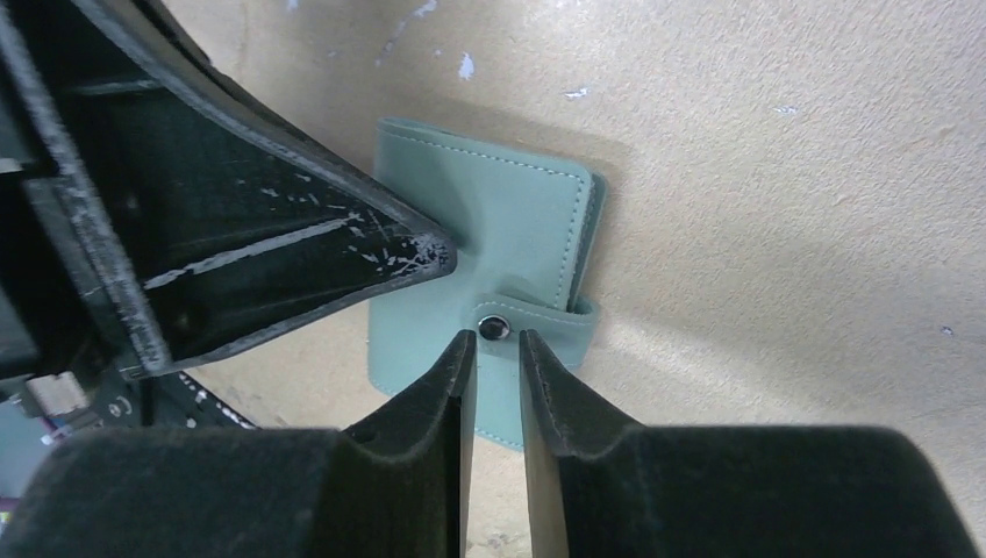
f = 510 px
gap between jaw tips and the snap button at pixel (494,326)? about 1.7 cm
